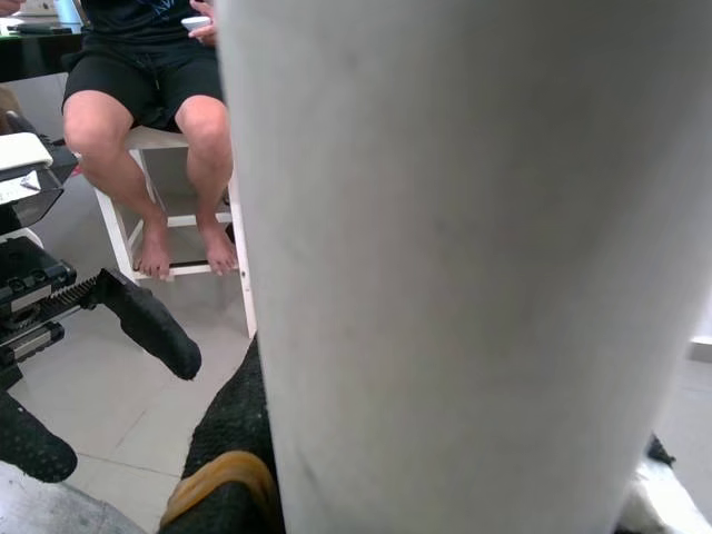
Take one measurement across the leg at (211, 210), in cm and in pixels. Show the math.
Physical size ≈ 48.1 cm
Opposite edges: (199, 96), (219, 274)
Size in the image = √((219 - 199)² + (274 - 96)²) = 179 px
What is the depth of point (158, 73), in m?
1.043
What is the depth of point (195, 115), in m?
1.011
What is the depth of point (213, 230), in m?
1.241
